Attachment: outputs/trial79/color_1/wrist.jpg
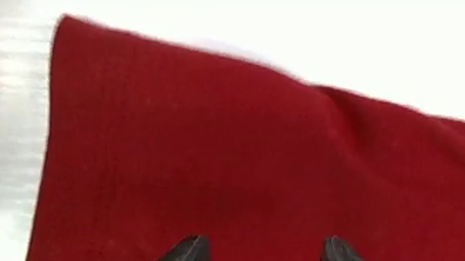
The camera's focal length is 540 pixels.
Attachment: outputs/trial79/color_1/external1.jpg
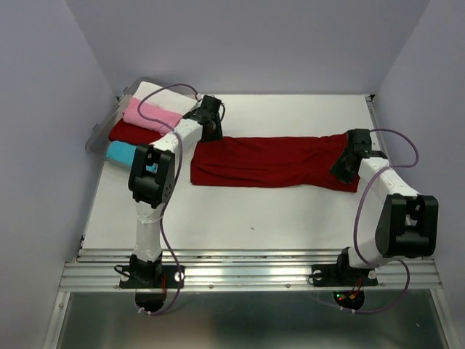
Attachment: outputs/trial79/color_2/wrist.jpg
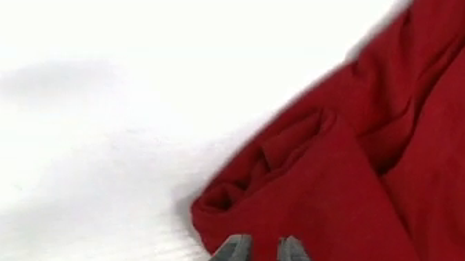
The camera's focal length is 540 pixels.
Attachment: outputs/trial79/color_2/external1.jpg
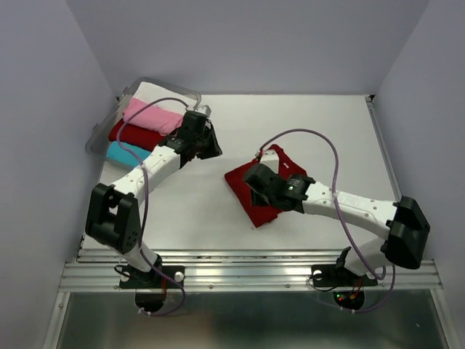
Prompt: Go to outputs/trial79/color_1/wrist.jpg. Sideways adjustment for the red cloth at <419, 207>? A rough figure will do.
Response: Right by 6 cm.

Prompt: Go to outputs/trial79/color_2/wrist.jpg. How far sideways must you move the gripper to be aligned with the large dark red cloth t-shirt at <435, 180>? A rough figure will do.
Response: Right by 10 cm.

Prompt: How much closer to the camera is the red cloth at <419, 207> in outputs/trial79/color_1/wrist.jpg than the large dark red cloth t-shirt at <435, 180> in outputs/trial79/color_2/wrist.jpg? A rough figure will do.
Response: 12 cm.

